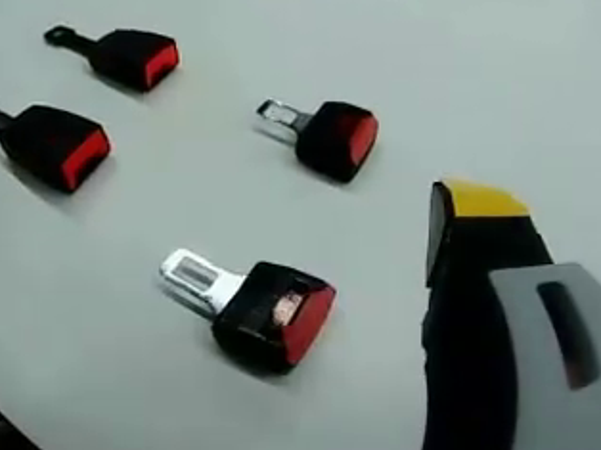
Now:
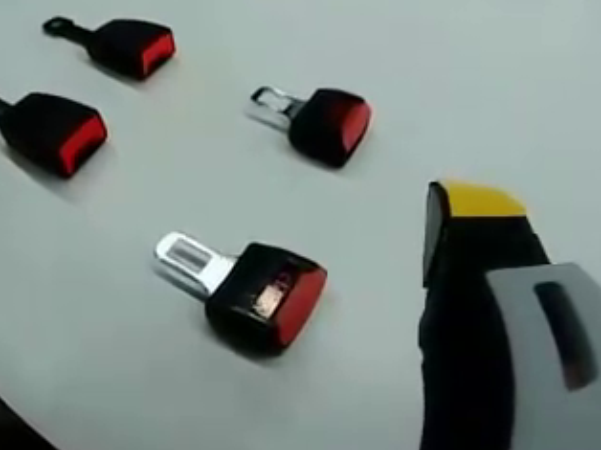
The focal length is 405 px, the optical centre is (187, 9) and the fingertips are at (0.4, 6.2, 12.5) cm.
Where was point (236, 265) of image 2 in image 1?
[243, 283]
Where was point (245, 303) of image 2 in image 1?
[253, 322]
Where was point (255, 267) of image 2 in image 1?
[263, 285]
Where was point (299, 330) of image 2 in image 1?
[307, 348]
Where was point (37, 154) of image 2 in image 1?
[39, 168]
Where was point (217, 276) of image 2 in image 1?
[224, 295]
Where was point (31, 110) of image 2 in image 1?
[33, 123]
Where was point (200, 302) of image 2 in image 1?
[207, 321]
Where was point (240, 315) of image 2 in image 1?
[247, 334]
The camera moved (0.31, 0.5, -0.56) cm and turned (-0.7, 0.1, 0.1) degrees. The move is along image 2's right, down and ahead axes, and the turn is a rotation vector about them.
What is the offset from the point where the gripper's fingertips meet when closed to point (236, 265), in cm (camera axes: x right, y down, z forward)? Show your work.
Same point in image 1: (243, 283)
Lens distortion: too large to triangulate
Estimated depth ≈ 16.6 cm
Right of the camera ≈ 2.4 cm
Down from the camera ≈ 12.3 cm
From the fingertips = (right, down, depth) − fingertips = (2.4, 12.3, 16.6) − (0.4, 6.2, 12.5) = (2.0, 6.1, 4.1) cm
Would closing now pinch that exact spot? no
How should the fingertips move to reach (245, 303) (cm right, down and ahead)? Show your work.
Same point in image 1: (253, 322)
Lens distortion: too large to triangulate
Estimated depth ≈ 14.4 cm
Right of the camera ≈ 2.6 cm
Down from the camera ≈ 13.1 cm
From the fingertips = (right, down, depth) − fingertips = (2.6, 13.1, 14.4) − (0.4, 6.2, 12.5) = (2.2, 6.9, 1.9) cm
Would closing now pinch that exact spot? no
